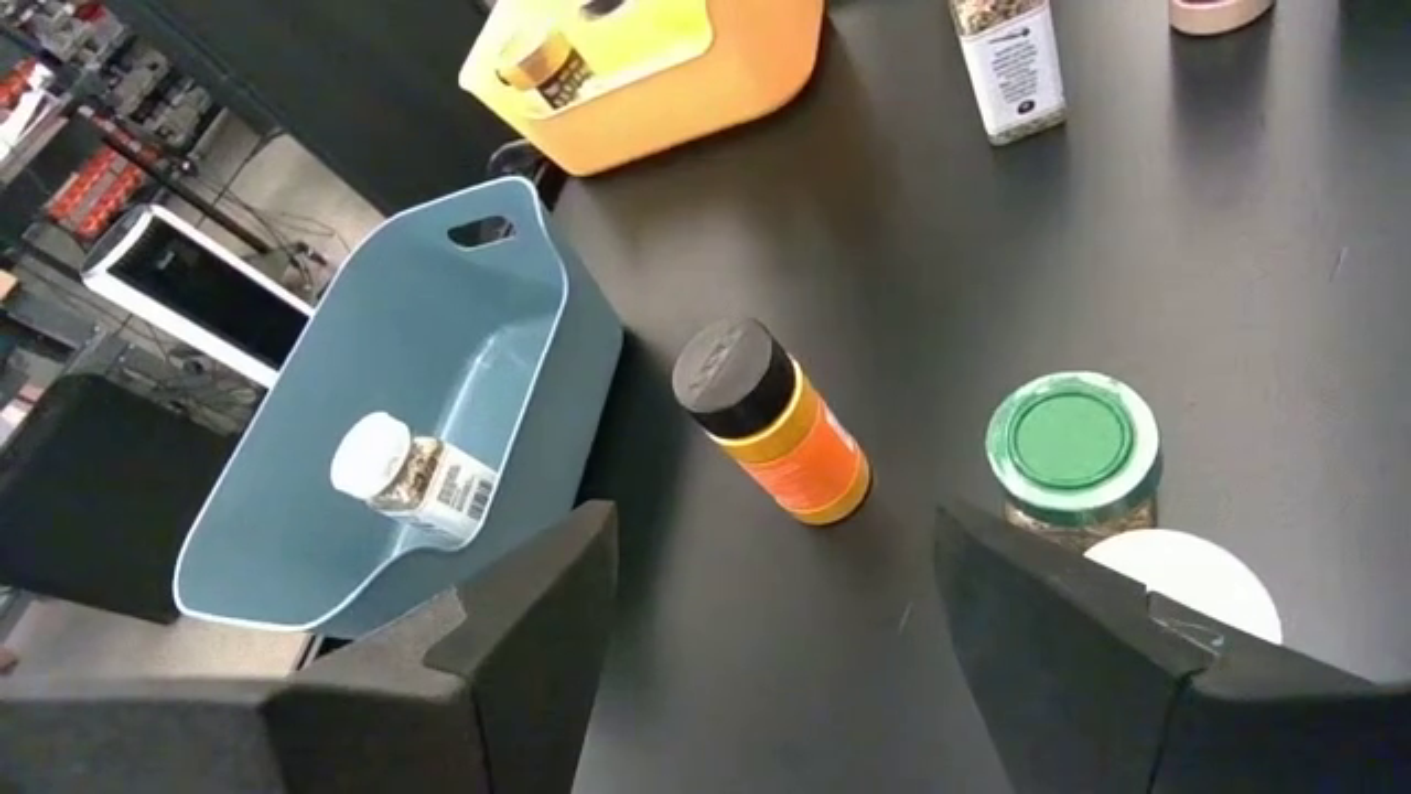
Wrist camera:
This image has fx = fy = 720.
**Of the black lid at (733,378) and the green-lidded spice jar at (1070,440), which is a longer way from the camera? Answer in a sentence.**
Measured from the camera, the farther of the black lid at (733,378) and the green-lidded spice jar at (1070,440) is the black lid.

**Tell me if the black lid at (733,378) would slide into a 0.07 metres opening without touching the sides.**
Yes.

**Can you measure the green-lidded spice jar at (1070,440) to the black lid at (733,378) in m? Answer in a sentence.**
As the crow flies, the green-lidded spice jar at (1070,440) to the black lid at (733,378) is 0.118 metres.

